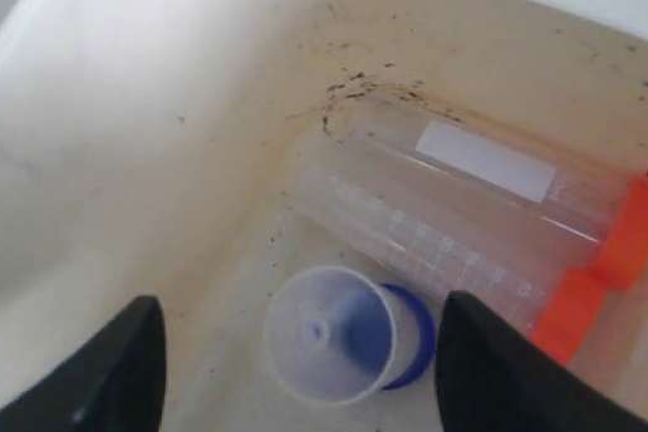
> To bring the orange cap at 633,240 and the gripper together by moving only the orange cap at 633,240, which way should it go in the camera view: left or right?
Left
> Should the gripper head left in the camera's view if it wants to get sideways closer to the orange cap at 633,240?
No
